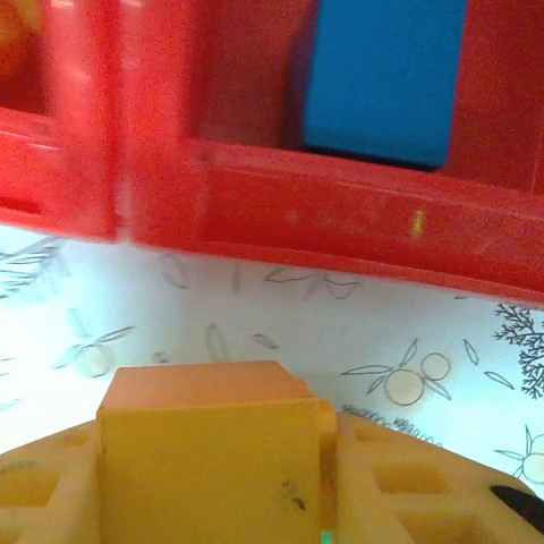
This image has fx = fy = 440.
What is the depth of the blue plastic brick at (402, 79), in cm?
9.3
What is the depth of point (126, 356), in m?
0.126
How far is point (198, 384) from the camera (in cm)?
8.3
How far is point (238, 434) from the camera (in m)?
0.069
